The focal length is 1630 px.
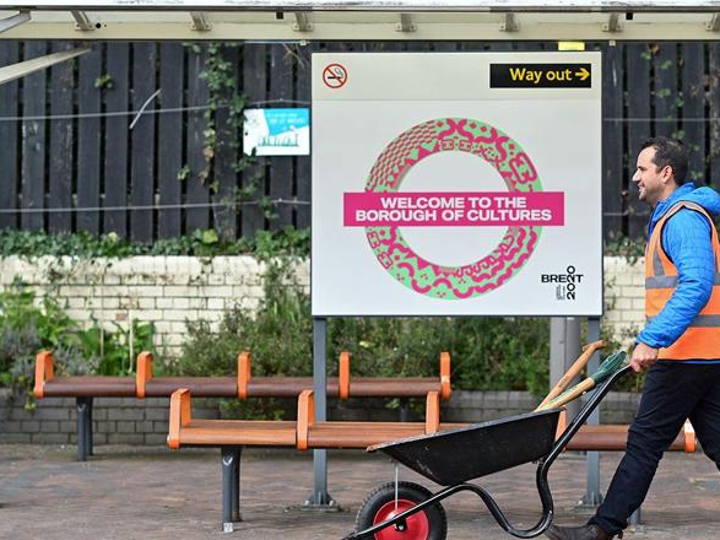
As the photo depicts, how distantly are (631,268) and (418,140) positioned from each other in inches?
192

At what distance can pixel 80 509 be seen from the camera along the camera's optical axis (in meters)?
9.20

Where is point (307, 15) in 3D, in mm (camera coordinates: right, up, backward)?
(-278, 1344, -8619)

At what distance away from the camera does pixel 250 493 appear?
987cm

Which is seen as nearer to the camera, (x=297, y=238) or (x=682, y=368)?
(x=682, y=368)

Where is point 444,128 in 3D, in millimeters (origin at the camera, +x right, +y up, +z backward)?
(468, 785, -9012)

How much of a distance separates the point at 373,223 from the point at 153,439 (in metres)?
4.02

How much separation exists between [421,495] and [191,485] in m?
3.25

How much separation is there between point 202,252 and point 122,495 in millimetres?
4333

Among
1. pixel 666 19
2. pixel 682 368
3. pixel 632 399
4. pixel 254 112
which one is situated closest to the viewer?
pixel 682 368

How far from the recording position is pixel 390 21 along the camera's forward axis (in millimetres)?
8875

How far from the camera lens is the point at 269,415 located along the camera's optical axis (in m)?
11.9

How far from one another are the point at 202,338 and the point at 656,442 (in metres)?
6.16

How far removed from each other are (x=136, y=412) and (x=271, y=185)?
2715 mm

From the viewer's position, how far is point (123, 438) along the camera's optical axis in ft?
40.6

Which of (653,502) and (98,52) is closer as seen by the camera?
(653,502)

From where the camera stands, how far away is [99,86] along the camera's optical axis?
46.8ft

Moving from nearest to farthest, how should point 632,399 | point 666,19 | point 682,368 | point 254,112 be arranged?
1. point 682,368
2. point 666,19
3. point 632,399
4. point 254,112

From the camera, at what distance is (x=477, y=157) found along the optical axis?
29.4ft

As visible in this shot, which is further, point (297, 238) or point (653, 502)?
point (297, 238)

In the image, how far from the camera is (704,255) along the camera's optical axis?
6943 millimetres

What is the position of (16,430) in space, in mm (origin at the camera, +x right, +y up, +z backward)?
(-2588, -1207, -12401)

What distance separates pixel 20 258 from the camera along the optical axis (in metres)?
13.9
